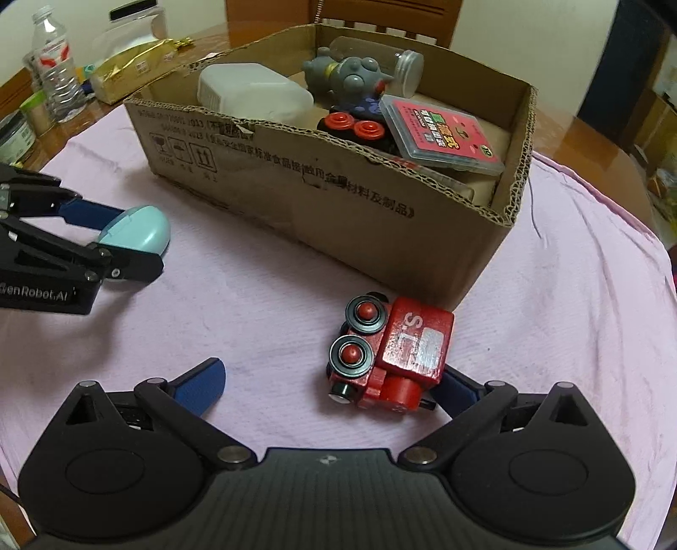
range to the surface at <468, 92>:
9.9 inches
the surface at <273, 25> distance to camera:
19.4 inches
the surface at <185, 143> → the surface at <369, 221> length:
4.8 inches
